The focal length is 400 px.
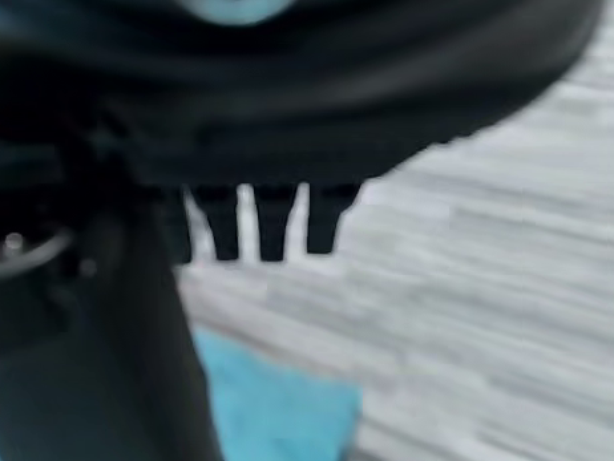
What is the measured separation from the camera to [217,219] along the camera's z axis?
4.42 inches

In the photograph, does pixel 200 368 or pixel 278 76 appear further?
pixel 200 368

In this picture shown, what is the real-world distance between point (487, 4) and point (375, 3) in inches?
0.49

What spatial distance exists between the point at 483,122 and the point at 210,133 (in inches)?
1.54

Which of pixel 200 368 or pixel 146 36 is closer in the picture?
pixel 146 36

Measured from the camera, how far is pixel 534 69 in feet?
0.189

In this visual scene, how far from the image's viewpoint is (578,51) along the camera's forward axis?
0.061 metres

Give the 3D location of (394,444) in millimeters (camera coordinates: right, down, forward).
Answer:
(105, 260, 483)

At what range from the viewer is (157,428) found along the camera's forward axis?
0.203 feet

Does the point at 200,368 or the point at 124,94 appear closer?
the point at 124,94

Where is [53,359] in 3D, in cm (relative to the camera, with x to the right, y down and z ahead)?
(-3.4, 1.8, 5.0)

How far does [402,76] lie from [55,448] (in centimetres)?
7.3

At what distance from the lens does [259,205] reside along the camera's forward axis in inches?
4.41

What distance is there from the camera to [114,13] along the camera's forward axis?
0.042m

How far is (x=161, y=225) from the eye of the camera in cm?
6.4

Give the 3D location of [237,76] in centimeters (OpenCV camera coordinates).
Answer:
(-0.8, -1.8, 4.8)

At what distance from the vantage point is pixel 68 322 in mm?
50

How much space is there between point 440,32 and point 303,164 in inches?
0.94

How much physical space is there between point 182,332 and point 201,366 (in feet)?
0.034

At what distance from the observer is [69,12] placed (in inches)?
1.62

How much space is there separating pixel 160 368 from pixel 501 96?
6.4 centimetres
